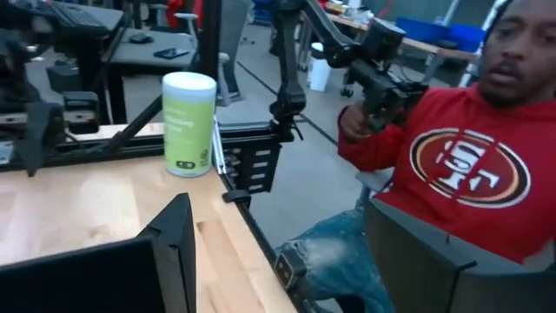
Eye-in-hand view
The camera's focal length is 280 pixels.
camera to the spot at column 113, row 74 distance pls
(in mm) about 1095 mm
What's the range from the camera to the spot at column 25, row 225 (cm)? about 46.5 cm
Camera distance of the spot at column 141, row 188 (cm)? about 59.4 cm
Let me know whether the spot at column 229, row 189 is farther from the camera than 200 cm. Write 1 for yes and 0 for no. 0
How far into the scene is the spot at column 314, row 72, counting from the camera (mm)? about 4337 mm
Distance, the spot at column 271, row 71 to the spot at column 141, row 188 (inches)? about 179.7 in
